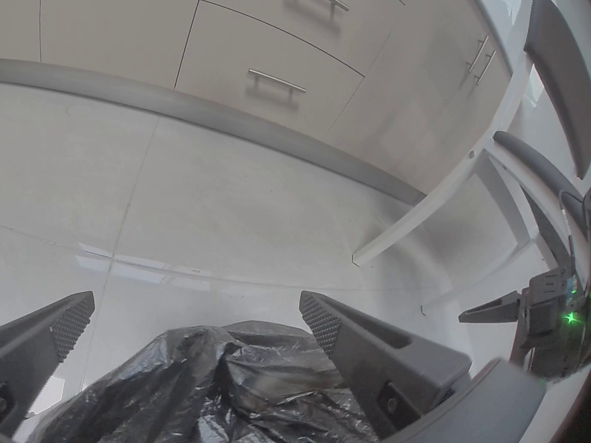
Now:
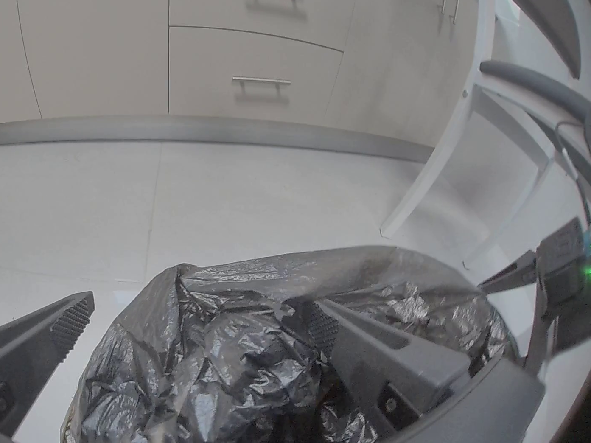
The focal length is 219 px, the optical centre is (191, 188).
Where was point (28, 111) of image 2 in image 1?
[29, 52]
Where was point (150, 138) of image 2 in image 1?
[149, 109]
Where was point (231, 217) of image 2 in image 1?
[213, 210]
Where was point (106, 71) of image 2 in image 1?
[121, 29]
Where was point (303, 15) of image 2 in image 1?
[337, 29]
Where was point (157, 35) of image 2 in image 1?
[185, 5]
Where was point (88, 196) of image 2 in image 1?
[71, 154]
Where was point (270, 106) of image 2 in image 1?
[278, 108]
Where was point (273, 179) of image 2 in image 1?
[262, 182]
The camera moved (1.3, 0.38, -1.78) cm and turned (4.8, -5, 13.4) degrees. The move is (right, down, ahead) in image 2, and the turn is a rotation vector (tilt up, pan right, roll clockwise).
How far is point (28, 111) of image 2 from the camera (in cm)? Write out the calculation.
Same point in image 1: (29, 52)
Lens distortion: too large to triangulate
Depth by eye ≈ 53.4 cm
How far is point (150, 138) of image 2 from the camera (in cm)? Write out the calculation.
Same point in image 1: (149, 109)
Lens distortion: small
Without the rotation = (149, 109) rotated by (-4.8, 5, -13.4) degrees = (155, 139)
Parallax in x = 155 − 150 = 5 px, too small to triangulate
Depth by eye ≈ 68.5 cm
